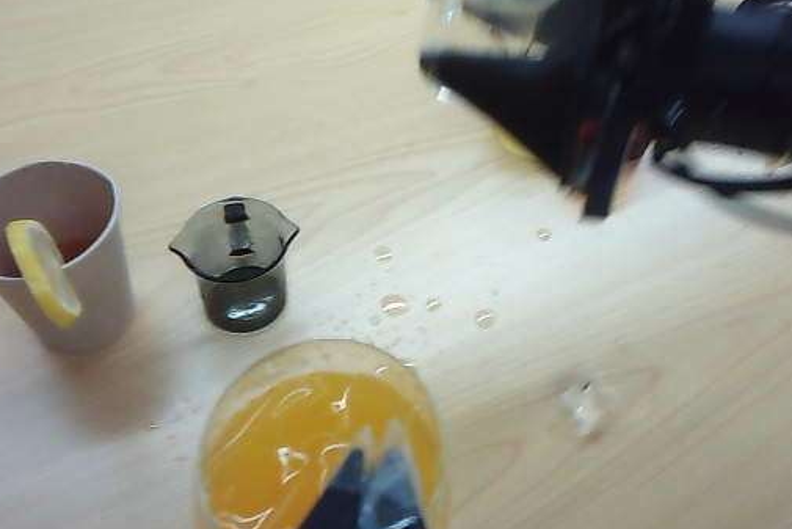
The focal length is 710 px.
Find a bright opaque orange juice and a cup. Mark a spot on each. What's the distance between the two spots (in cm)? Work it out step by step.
Bright opaque orange juice: at (275, 452), depth: about 21.2 cm
Cup: at (69, 197), depth: about 39.2 cm
Difference in the image plane: about 17.1 cm
Depth difference = 39.2 - 21.2 = 18.0 cm
Total distance = sqrt(difference in the image plane^2 + depth difference^2) = sqrt(17.1^2 + 18.0^2) = 24.8 cm
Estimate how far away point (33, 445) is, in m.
0.373
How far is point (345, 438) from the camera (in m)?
0.219
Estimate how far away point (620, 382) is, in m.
0.433
